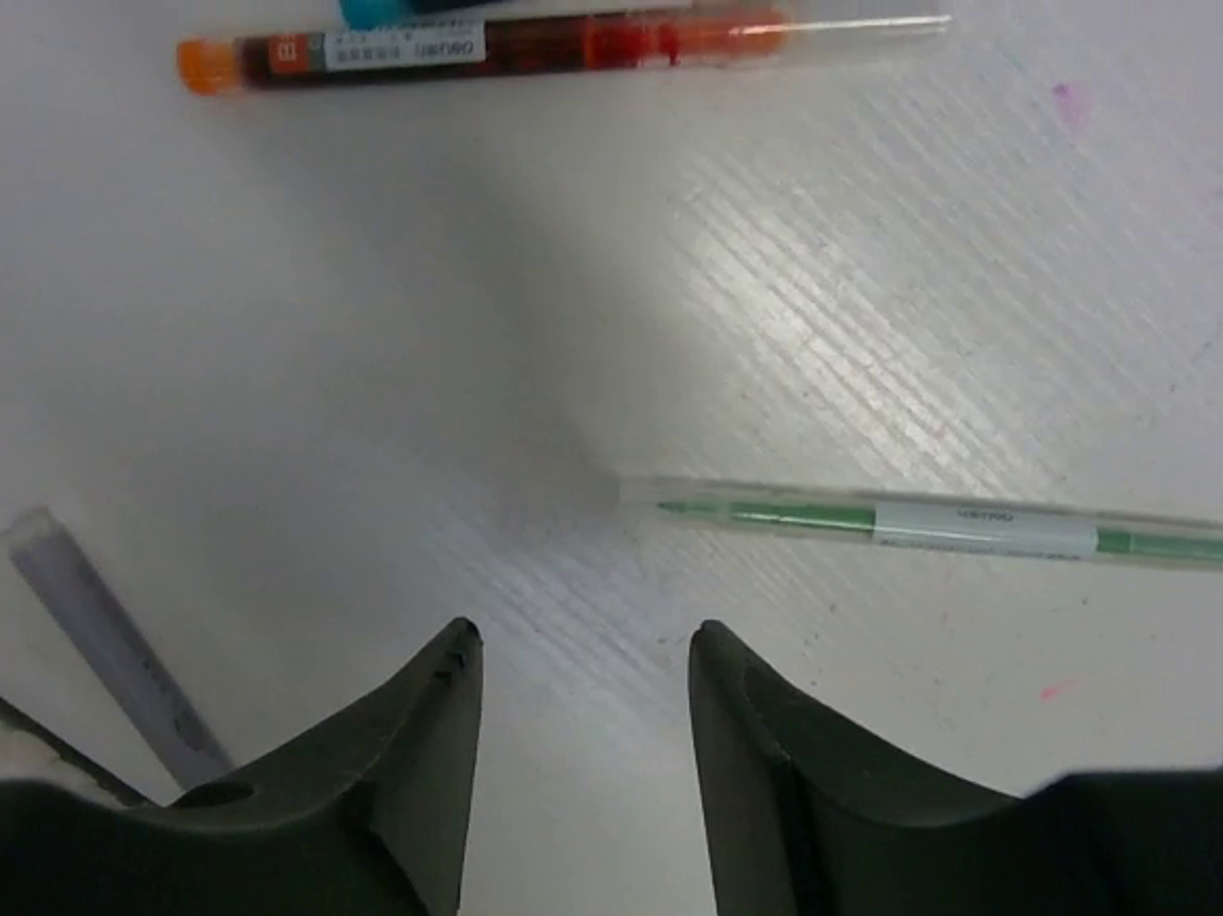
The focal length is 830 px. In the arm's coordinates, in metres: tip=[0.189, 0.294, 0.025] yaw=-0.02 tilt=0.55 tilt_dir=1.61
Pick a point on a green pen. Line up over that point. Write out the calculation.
Green pen: at (944, 522)
Spot straight below the gripper: (593, 561)
Offset right in the picture: about 0.078 m
Offset up in the picture: about 0.010 m
Picture right, in the arm's axes = (cos(yaw), sin(yaw)) = (cos(-0.02), sin(-0.02)) = (1.000, -0.020)
Picture up, in the arm's axes = (-sin(yaw), cos(yaw)) = (0.020, 1.000)
Move = offset right * picture right + offset up * picture up = 0.078 * (1.000, -0.020) + 0.010 * (0.020, 1.000) = (0.078, 0.008) m
Target = tip + move = (0.189, 0.294) + (0.078, 0.008) = (0.267, 0.302) m
Length of the move = sqrt(0.078^2 + 0.008^2) = 0.078 m
Lined up already (within 0.02 m)? 0.078 >= 0.02, so no
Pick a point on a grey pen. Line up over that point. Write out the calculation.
Grey pen: at (114, 641)
Spot straight below the gripper: (593, 561)
Offset right in the picture: about -0.113 m
Offset up in the picture: about -0.019 m
Picture right, in the arm's axes = (cos(yaw), sin(yaw)) = (cos(-0.02), sin(-0.02)) = (1.000, -0.020)
Picture up, in the arm's axes = (-sin(yaw), cos(yaw)) = (0.020, 1.000)
Move = offset right * picture right + offset up * picture up = -0.113 * (1.000, -0.020) + (-0.019) * (0.020, 1.000) = (-0.113, -0.017) m
Target = tip + move = (0.189, 0.294) + (-0.113, -0.017) = (0.076, 0.277) m
Length of the move = sqrt((-0.113)^2 + (-0.017)^2) = 0.114 m
Lined up already (within 0.02 m)? 0.114 >= 0.02, so no
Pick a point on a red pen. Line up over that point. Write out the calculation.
Red pen: at (545, 43)
Spot straight below the gripper: (593, 561)
Offset right in the picture: about -0.007 m
Offset up in the picture: about 0.104 m
Picture right, in the arm's axes = (cos(yaw), sin(yaw)) = (cos(-0.02), sin(-0.02)) = (1.000, -0.020)
Picture up, in the arm's axes = (-sin(yaw), cos(yaw)) = (0.020, 1.000)
Move = offset right * picture right + offset up * picture up = -0.007 * (1.000, -0.020) + 0.104 * (0.020, 1.000) = (-0.005, 0.104) m
Target = tip + move = (0.189, 0.294) + (-0.005, 0.104) = (0.184, 0.398) m
Length of the move = sqrt((-0.005)^2 + 0.104^2) = 0.104 m
Lined up already (within 0.02 m)? 0.104 >= 0.02, so no
